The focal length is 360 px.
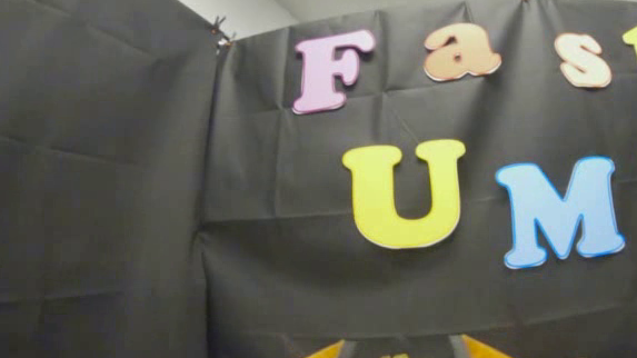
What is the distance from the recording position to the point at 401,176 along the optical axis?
3.320 ft

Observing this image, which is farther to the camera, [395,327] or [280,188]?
[280,188]

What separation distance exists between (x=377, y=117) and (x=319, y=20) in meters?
0.64

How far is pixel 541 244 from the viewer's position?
801 mm

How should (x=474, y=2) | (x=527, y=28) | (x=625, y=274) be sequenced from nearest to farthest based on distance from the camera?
1. (x=625, y=274)
2. (x=527, y=28)
3. (x=474, y=2)

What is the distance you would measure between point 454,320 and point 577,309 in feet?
1.16

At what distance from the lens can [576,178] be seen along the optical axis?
0.80 metres

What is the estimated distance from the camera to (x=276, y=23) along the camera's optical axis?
3.07m

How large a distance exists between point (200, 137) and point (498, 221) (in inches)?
43.85

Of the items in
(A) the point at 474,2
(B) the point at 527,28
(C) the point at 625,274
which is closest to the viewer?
(C) the point at 625,274

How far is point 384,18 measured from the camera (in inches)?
49.12

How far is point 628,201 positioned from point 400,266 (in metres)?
0.70

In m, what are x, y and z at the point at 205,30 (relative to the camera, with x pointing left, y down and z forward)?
(0.543, -0.737, 1.414)

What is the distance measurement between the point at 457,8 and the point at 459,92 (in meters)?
0.46

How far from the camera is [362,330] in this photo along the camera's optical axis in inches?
36.37

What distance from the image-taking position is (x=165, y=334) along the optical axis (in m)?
0.98

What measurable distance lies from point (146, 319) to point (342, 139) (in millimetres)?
915

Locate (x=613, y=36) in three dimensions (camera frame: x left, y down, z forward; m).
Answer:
(-1.010, -0.609, 0.840)

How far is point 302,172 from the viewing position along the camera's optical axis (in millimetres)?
1151

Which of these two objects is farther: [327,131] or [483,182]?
[327,131]

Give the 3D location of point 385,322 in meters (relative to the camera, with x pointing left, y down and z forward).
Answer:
(-0.170, 0.460, 0.907)

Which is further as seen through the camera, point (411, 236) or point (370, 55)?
point (370, 55)

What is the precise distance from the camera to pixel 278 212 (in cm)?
113.5
